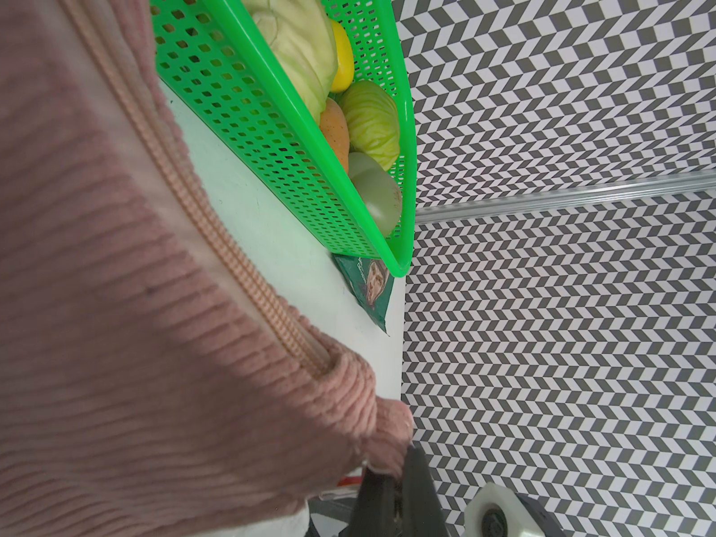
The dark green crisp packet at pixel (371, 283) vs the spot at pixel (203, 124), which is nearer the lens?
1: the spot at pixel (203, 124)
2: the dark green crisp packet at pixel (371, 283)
1
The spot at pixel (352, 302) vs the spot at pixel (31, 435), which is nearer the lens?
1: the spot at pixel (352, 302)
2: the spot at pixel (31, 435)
2
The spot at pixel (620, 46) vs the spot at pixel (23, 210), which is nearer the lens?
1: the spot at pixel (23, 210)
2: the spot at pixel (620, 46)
1
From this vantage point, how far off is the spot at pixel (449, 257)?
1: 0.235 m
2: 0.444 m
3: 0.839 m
3
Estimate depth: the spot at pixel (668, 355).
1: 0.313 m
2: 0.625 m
2
